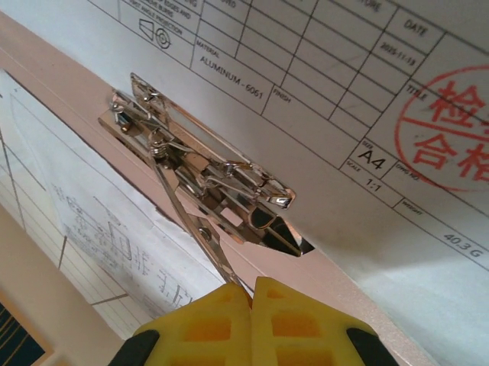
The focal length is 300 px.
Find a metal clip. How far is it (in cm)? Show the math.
Position in the image: (237, 194)
Edges: (131, 75), (268, 247)
Span in pixels = √((268 − 131)² + (247 − 75)²) = 220 px
True span ≈ 8.1 cm
Distance from the camera = focal length × true span ÷ span in pixels = 300 × 8.1 ÷ 220 = 11.0 cm
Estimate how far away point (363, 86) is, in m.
0.062
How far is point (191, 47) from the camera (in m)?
0.086
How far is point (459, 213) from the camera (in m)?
0.065
